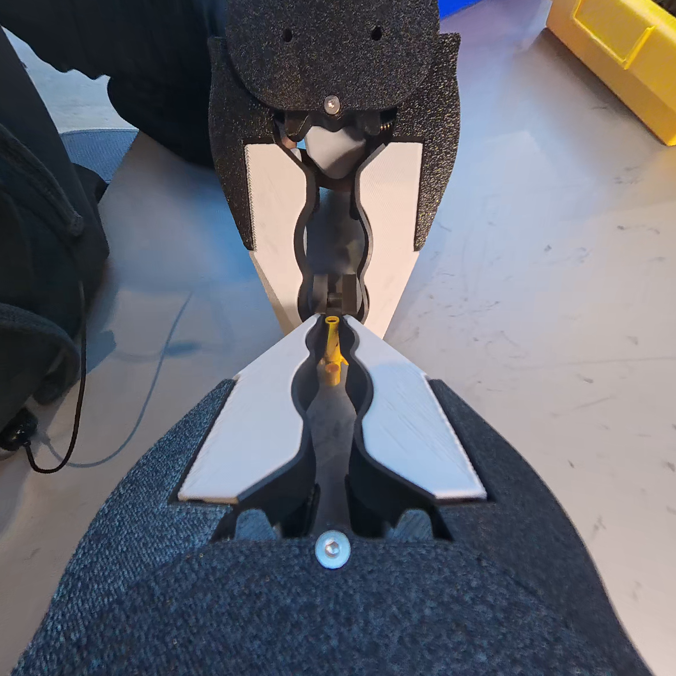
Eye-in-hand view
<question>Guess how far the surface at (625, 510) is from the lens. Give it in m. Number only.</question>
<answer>0.136</answer>
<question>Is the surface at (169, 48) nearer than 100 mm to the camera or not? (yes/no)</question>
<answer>No.</answer>
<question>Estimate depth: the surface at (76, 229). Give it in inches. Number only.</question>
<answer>7.1</answer>
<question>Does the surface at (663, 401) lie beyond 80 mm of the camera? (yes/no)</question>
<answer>Yes.</answer>
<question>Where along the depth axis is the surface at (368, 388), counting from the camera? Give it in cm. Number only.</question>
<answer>9.2</answer>
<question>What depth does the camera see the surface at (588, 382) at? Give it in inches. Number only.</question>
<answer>6.3</answer>
